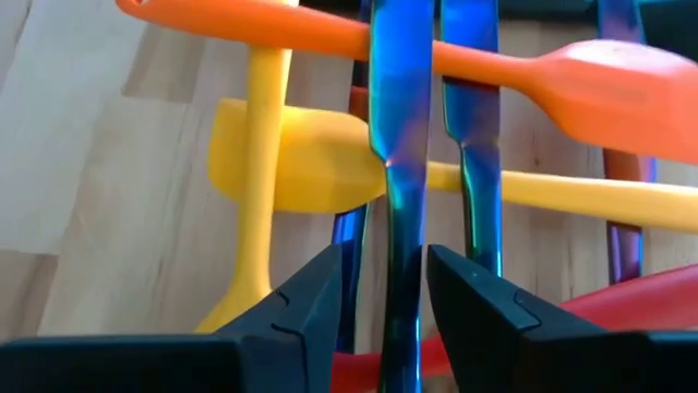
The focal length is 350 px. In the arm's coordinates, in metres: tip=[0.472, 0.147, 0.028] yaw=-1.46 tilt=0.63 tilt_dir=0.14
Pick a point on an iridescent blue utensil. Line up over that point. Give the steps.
Iridescent blue utensil: at (398, 164)
Spot straight below the gripper: (389, 256)
Offset right in the picture ≈ 0.003 m
Offset up in the picture ≈ 0.026 m
Picture right, in the arm's axes = (cos(yaw), sin(yaw)) = (cos(-1.46), sin(-1.46)) = (0.111, -0.994)
Picture up, in the arm's axes = (-sin(yaw), cos(yaw)) = (0.994, 0.111)
Move = offset right × picture right + offset up × picture up = 0.003 × (0.111, -0.994) + 0.026 × (0.994, 0.111) = (0.026, 0.000) m
Target = tip + move = (0.472, 0.147) + (0.026, 0.000) = (0.498, 0.147) m
Length of the move = √(0.026² + 0.000²) = 0.026 m
Lined up before the move (within 0.02 m)? 0.026 ≥ 0.02, so no
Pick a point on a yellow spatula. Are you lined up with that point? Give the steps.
Yellow spatula: at (295, 153)
Spot straight below the gripper: (389, 256)
Offset right in the picture ≈ -0.031 m
Offset up in the picture ≈ 0.035 m
Picture right, in the arm's axes = (cos(yaw), sin(yaw)) = (cos(-1.46), sin(-1.46)) = (0.111, -0.994)
Picture up, in the arm's axes = (-sin(yaw), cos(yaw)) = (0.994, 0.111)
Move = offset right × picture right + offset up × picture up = -0.031 × (0.111, -0.994) + 0.035 × (0.994, 0.111) = (0.031, 0.035) m
Target = tip + move = (0.472, 0.147) + (0.031, 0.035) = (0.503, 0.182) m
Length of the move = √(0.031² + 0.035²) = 0.047 m
Lined up (within 0.02 m)? 0.047 ≥ 0.02, so no
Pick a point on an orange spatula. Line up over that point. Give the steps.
Orange spatula: at (590, 88)
Spot straight below the gripper: (389, 256)
Offset right in the picture ≈ 0.068 m
Offset up in the picture ≈ 0.055 m
Picture right, in the arm's axes = (cos(yaw), sin(yaw)) = (cos(-1.46), sin(-1.46)) = (0.111, -0.994)
Picture up, in the arm's axes = (-sin(yaw), cos(yaw)) = (0.994, 0.111)
Move = offset right × picture right + offset up × picture up = 0.068 × (0.111, -0.994) + 0.055 × (0.994, 0.111) = (0.062, -0.061) m
Target = tip + move = (0.472, 0.147) + (0.062, -0.061) = (0.534, 0.086) m
Length of the move = √(0.062² + (-0.061)²) = 0.087 m
Lined up before the move (within 0.02 m)? 0.087 ≥ 0.02, so no
